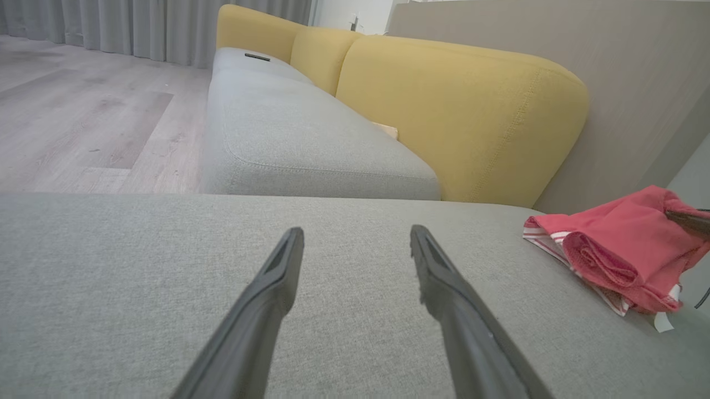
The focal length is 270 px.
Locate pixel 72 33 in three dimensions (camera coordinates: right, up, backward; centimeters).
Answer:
(-266.8, 169.3, -236.5)

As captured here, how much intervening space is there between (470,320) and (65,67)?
2.856 m

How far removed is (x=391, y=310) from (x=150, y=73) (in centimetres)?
292.9

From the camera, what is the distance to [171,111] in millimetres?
1542

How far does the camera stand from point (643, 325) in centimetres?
29.3

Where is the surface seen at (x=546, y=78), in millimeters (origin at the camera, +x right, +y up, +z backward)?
(439, 306, -605)

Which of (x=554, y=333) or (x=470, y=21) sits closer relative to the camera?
(x=554, y=333)

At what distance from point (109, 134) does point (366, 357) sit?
148.5cm

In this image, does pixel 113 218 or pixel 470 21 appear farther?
pixel 470 21

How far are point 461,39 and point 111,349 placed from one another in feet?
4.655

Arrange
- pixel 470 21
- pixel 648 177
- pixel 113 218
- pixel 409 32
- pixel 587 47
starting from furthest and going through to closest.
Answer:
1. pixel 409 32
2. pixel 470 21
3. pixel 587 47
4. pixel 648 177
5. pixel 113 218

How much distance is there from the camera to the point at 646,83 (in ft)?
2.014

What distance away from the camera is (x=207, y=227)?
0.250 m

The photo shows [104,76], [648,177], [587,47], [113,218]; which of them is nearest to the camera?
[113,218]

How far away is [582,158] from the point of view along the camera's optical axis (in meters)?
0.742

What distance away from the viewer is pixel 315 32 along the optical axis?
1.896 metres

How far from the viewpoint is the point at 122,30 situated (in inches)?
98.68

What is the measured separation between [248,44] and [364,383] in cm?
281.9

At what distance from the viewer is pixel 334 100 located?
3.716 feet

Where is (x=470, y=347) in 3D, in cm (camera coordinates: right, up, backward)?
(2.6, -3.1, -6.1)

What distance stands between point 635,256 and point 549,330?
16.5cm

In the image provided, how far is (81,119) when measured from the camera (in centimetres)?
117.2

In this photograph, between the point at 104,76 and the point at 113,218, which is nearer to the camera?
the point at 113,218
